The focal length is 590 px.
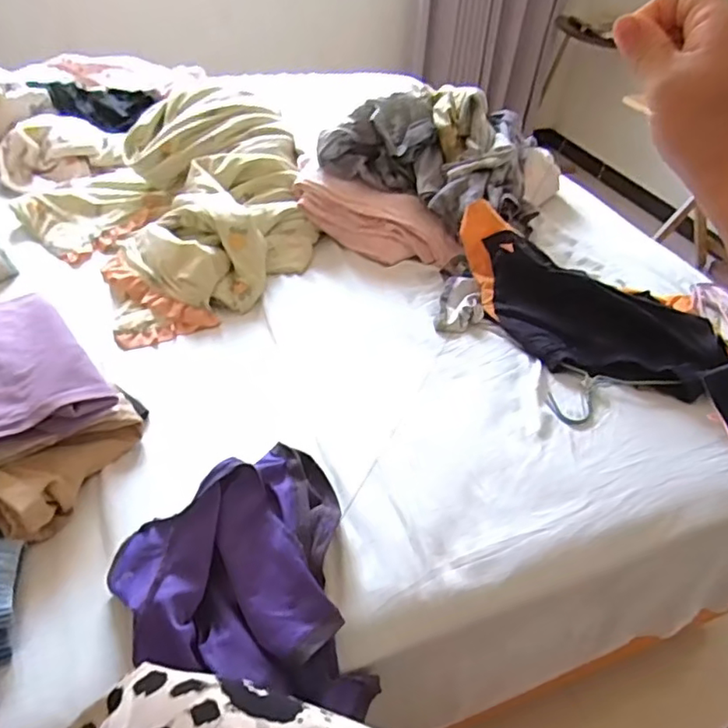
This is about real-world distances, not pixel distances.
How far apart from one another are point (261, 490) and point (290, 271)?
547 millimetres

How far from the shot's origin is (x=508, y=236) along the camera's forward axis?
1.000 m

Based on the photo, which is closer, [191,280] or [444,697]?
[444,697]

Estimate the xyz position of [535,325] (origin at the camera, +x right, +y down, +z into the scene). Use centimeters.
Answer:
(27.5, -6.0, 94.6)

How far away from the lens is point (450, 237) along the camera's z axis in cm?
112.3

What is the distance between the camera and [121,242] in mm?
1074

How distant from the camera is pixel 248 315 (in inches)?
37.78

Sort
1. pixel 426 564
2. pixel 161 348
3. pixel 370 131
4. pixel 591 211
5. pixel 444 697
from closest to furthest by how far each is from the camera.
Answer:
pixel 426 564
pixel 444 697
pixel 161 348
pixel 370 131
pixel 591 211

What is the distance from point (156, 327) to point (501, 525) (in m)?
0.578

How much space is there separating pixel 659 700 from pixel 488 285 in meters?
0.800

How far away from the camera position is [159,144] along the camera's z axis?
1.169 meters

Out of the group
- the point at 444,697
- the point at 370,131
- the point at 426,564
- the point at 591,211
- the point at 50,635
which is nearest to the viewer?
the point at 50,635

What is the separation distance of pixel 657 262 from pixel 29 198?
1.211 metres

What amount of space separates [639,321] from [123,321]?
0.799 metres

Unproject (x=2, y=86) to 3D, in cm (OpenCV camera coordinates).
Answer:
(-79.8, -61.0, 136.2)

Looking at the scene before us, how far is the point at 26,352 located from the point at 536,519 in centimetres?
63.1

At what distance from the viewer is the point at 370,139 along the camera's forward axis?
1.145 meters

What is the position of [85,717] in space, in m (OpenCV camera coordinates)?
(-0.219, 0.277, 0.443)

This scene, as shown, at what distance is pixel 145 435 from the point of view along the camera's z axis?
29.50 inches

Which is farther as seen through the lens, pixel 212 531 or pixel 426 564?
pixel 426 564

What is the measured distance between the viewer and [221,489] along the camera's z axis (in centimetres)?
58.9

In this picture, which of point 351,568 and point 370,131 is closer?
point 351,568

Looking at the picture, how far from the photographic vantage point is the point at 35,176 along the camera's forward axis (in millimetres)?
1267
